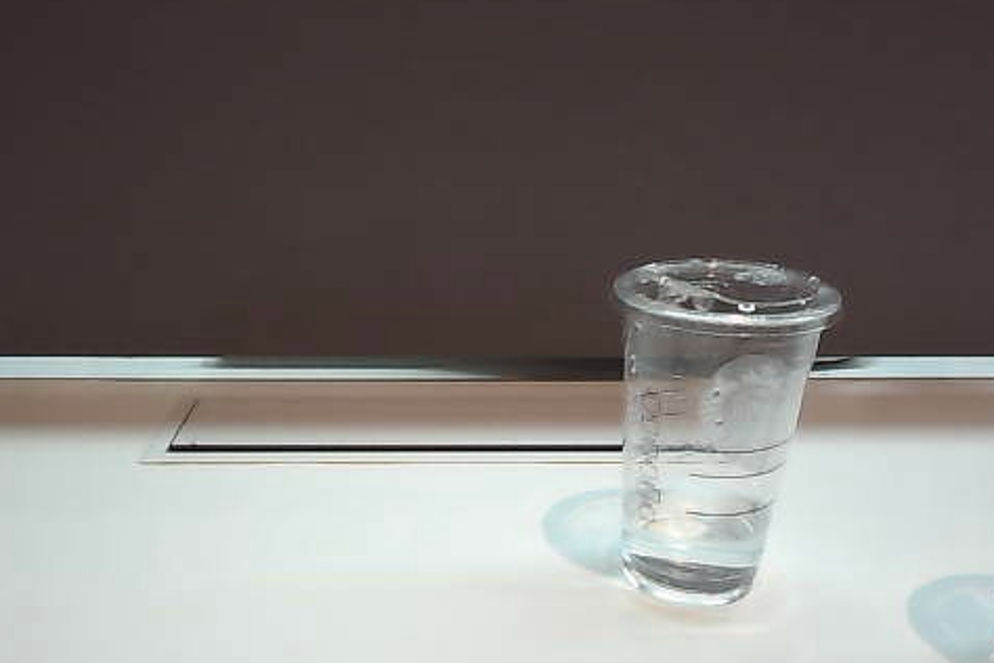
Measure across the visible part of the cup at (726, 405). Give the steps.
Physical size ≈ 16.2 cm
Opposite edges: (726, 261), (726, 601)
Size in pixels = 601 - 261 = 340 px
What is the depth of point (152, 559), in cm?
48.9
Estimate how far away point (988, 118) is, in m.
0.639
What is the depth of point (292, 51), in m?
0.602
